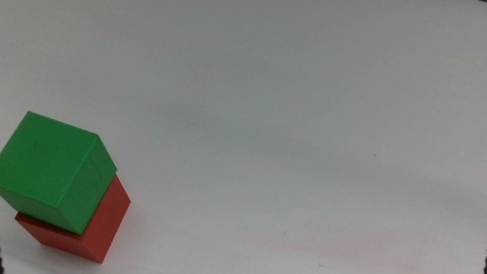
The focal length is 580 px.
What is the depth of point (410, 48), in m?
0.493
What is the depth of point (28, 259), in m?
0.420
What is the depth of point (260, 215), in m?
0.426
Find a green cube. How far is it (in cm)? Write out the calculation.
Position in the image: (54, 169)
Opposite edges: (7, 144), (101, 198)
Size in pixels = √((101 - 7)² + (198 - 144)²) = 108 px
Actual size ≈ 6.8 cm
Distance from the camera = focal length · actual size / size in pixels = 580 · 6.8 / 108 = 36.5 cm
